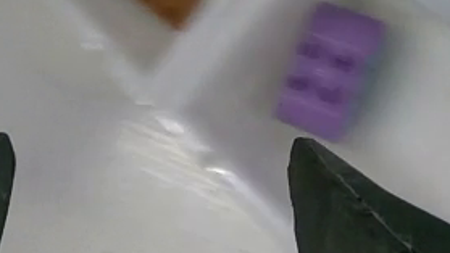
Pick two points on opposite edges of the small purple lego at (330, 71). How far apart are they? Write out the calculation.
Real size: about 3.3 cm
Endpoints: (295, 57), (364, 84)
Apparent size = sqrt((364 - 295)^2 + (84 - 57)^2) = 74 px
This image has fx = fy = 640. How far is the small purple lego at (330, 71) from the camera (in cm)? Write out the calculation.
Distance from the camera = focal length * real size / apparent size = 640 * 3.3 / 74 = 28.5 cm
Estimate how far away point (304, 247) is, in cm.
12.8
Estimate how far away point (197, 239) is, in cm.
36.0
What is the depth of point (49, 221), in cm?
40.5
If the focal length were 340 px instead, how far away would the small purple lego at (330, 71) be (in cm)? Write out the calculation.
Distance from the camera = focal length * real size / apparent size = 340 * 3.3 / 74 = 15.2 cm
